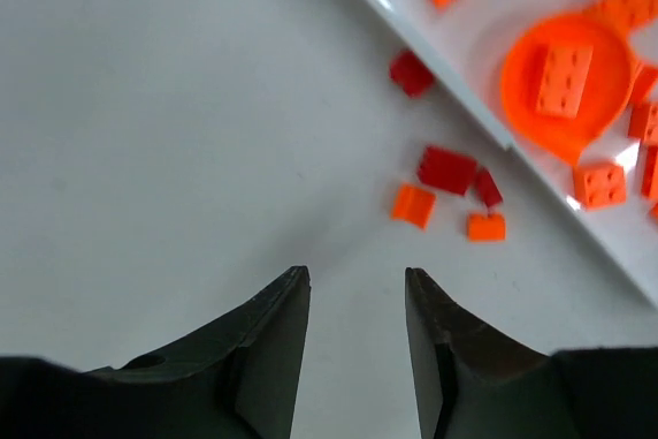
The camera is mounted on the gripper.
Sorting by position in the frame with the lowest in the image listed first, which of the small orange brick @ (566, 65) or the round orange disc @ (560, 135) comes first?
the round orange disc
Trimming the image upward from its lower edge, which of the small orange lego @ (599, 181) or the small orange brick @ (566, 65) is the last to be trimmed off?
the small orange brick
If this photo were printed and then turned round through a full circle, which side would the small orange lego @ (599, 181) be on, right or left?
right
